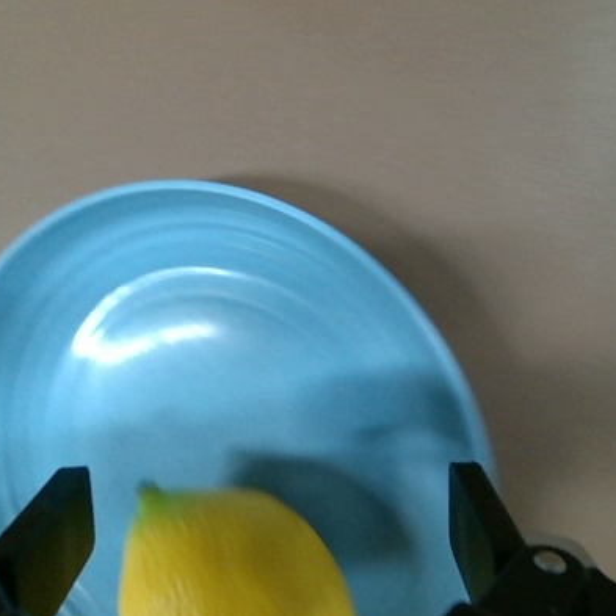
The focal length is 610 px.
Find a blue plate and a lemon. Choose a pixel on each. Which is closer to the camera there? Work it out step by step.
Blue plate: at (177, 334), depth ≈ 21.7 cm
Lemon: at (217, 555), depth ≈ 15.6 cm
Compare the depths: 15.6 < 21.7
Closer to the camera: lemon
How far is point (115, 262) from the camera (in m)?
0.214
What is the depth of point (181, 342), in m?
0.217
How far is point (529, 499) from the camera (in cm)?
19.5
